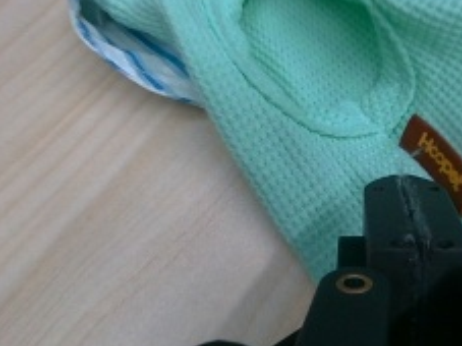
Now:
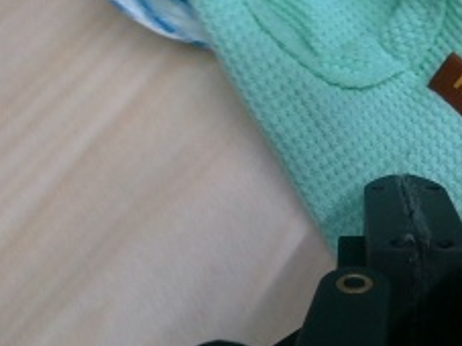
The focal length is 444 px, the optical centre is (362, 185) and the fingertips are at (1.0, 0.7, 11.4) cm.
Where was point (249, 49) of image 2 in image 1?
[239, 102]
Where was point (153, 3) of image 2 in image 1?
[146, 62]
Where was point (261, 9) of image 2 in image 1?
[249, 67]
